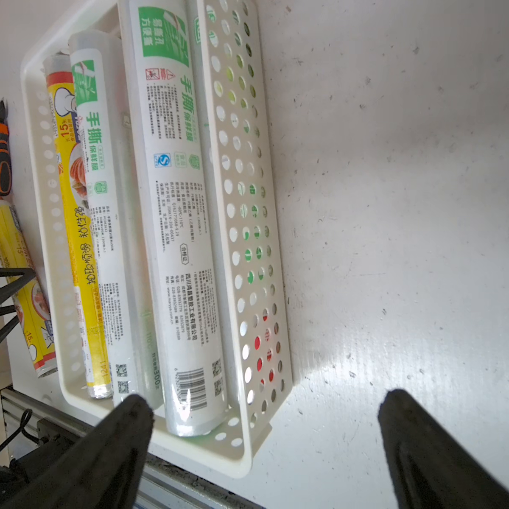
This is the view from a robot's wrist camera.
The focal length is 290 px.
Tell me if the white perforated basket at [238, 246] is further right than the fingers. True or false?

false

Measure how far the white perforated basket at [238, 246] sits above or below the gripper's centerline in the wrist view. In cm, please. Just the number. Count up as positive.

0.7

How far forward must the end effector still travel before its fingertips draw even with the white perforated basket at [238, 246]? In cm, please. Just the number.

10.6

